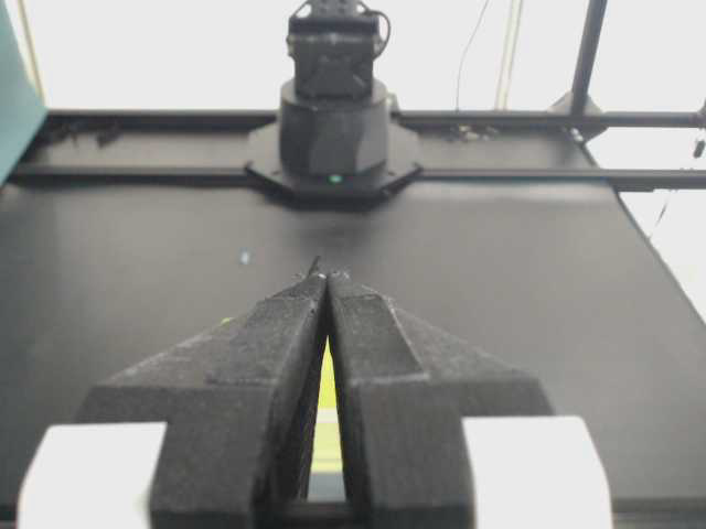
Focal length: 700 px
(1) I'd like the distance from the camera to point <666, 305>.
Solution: 54.3 centimeters
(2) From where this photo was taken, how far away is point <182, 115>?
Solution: 85.9 centimeters
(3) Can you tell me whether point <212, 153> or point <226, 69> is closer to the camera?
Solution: point <212, 153>
